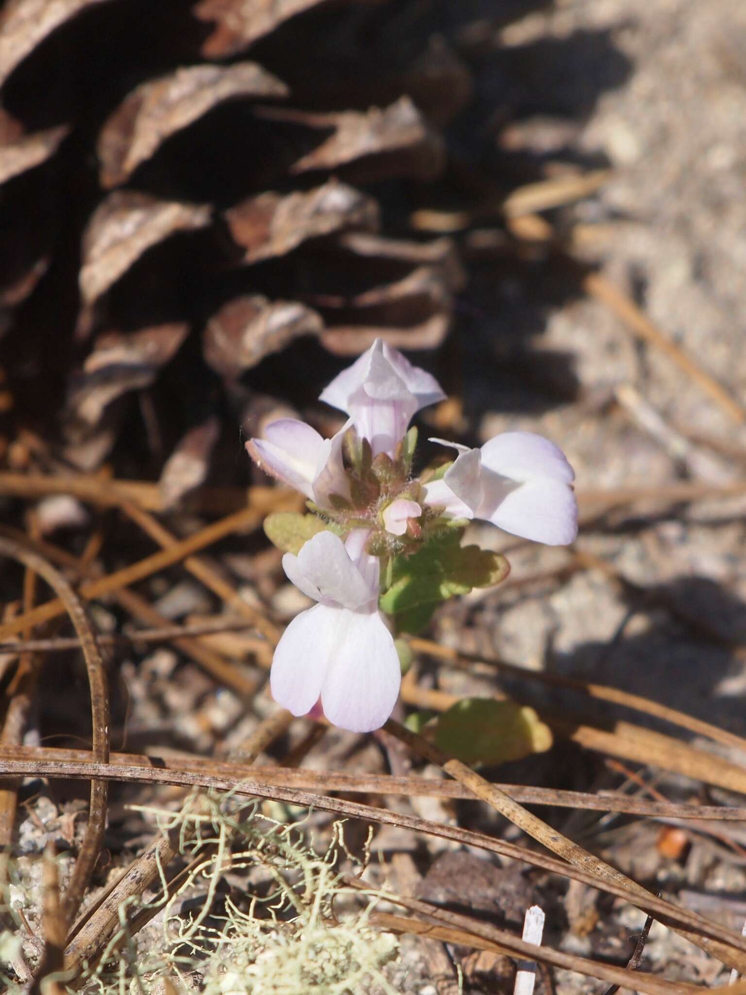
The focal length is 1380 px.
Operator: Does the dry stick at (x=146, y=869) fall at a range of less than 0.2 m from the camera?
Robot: yes
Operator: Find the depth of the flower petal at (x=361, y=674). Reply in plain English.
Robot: The flower petal at (x=361, y=674) sits 0.111 m from the camera.
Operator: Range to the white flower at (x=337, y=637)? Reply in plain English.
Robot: The distance between the lens and the white flower at (x=337, y=637) is 0.114 m.
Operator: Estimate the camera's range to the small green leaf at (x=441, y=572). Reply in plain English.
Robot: The depth of the small green leaf at (x=441, y=572) is 0.121 m.
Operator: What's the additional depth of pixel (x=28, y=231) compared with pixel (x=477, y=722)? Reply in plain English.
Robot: The range offset of pixel (x=28, y=231) beyond pixel (x=477, y=722) is 0.021 m.
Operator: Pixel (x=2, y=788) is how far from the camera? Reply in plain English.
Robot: In this image, the depth of pixel (x=2, y=788) is roughly 0.121 m.
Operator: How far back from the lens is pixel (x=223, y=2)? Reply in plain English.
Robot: The z-distance from the camera to pixel (x=223, y=2) is 0.147 m.
